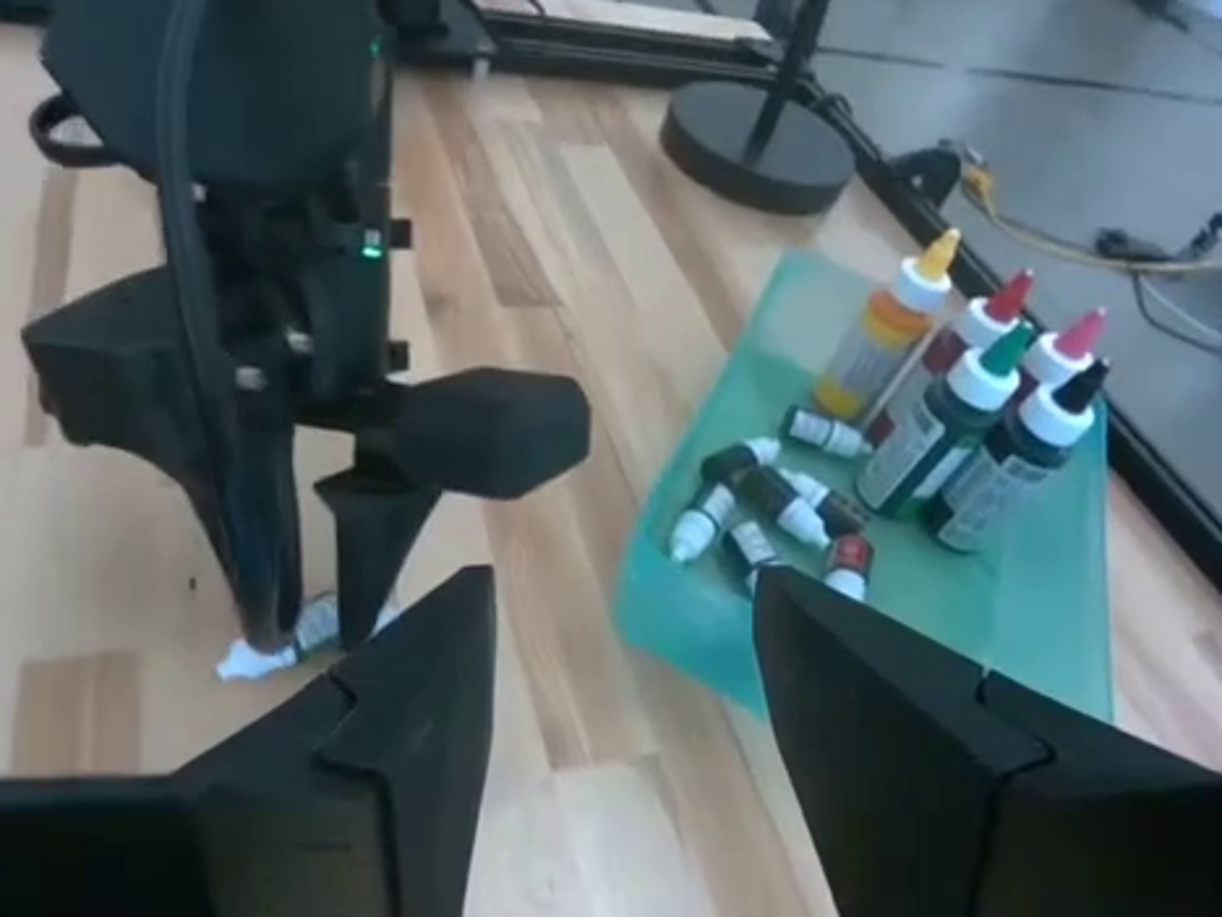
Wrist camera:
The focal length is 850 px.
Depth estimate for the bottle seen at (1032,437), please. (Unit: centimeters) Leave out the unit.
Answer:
38.1
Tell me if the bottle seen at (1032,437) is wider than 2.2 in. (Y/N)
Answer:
N
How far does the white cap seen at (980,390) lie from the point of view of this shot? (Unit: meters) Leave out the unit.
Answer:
0.379
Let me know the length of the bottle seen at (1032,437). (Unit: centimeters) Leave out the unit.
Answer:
11.2
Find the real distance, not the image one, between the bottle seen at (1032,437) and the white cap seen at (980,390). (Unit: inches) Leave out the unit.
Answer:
1.3
